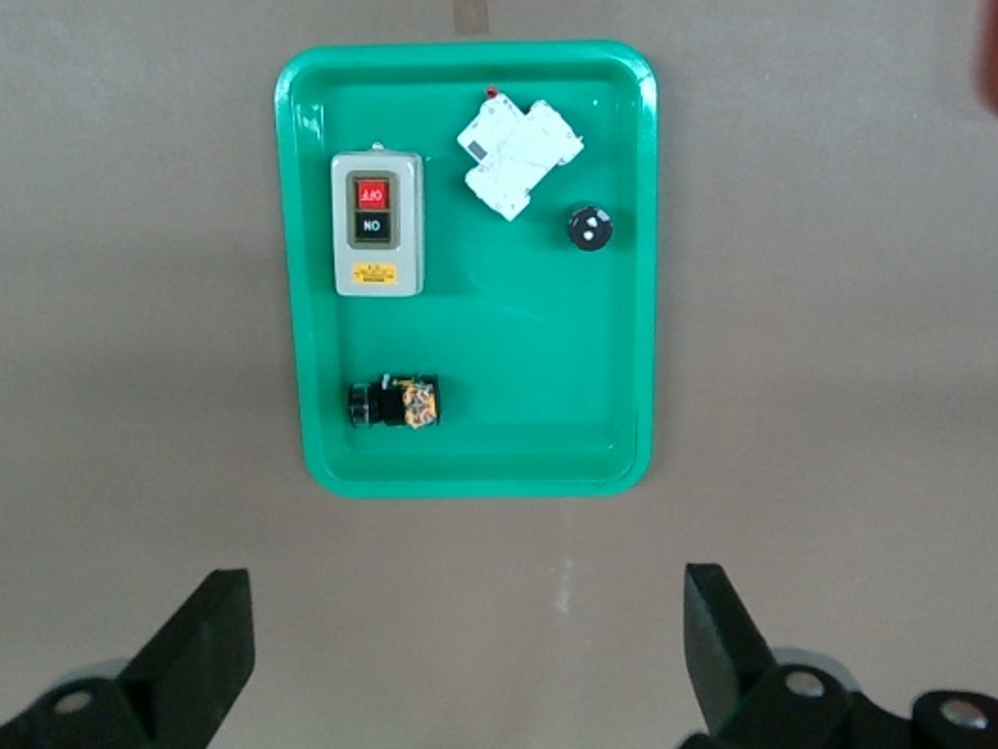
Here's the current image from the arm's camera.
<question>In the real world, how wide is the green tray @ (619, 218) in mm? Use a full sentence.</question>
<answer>The width of the green tray @ (619, 218) is 266 millimeters.</answer>
